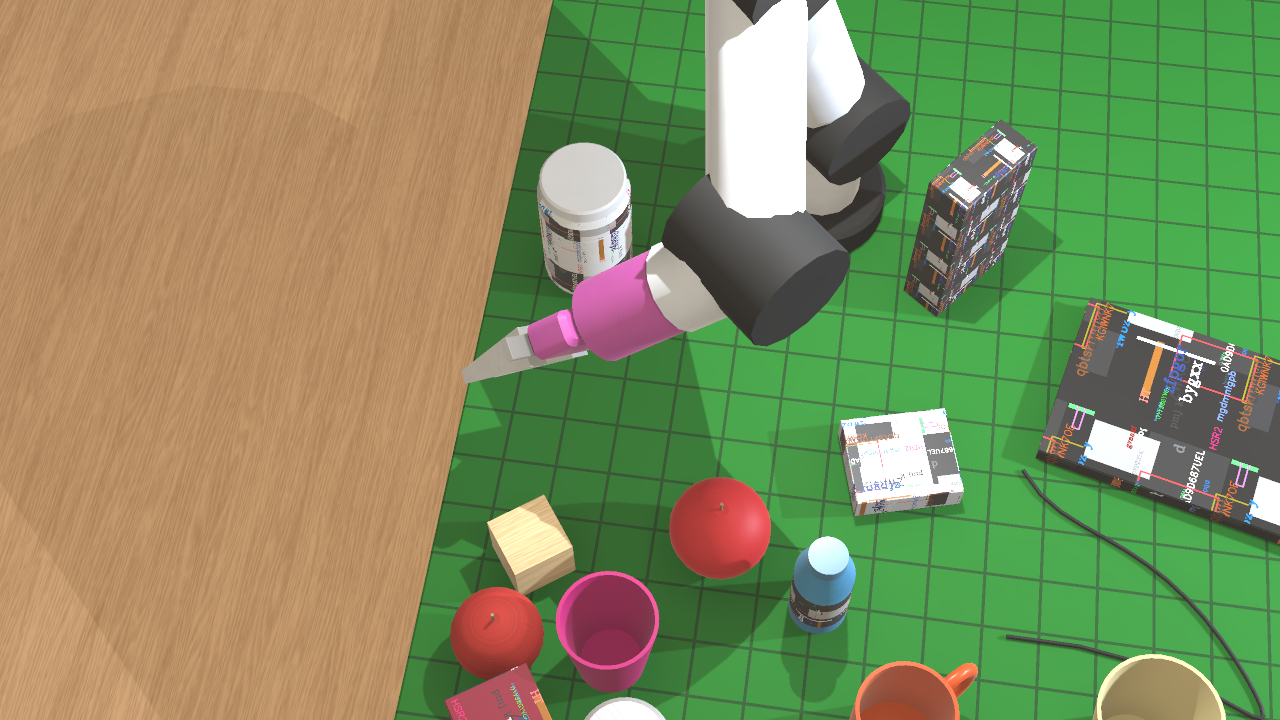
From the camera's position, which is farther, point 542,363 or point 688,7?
point 688,7

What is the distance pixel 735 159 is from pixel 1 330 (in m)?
1.640

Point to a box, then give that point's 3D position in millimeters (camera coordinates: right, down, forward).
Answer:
(900,462), at (210, 83, 1379)

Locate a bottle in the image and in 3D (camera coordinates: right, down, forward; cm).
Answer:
[821,586], at (13.4, 16.7, 126.6)

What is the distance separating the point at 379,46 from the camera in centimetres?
268.9

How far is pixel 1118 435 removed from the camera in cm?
140.0

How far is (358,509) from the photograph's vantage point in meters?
2.314

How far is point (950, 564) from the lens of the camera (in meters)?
1.364

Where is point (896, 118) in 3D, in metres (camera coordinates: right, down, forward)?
(0.207, -0.195, 1.380)

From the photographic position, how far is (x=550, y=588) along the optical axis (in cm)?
135.9

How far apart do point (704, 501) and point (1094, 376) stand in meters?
0.360

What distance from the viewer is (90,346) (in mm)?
2440

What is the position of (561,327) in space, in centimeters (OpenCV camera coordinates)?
(-5.7, -2.3, 123.4)

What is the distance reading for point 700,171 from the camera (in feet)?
5.075

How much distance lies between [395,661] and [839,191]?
1.046m

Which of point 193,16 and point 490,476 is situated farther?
point 193,16

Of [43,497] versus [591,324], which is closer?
[591,324]

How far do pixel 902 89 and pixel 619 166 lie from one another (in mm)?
339

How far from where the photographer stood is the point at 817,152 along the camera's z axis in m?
1.368
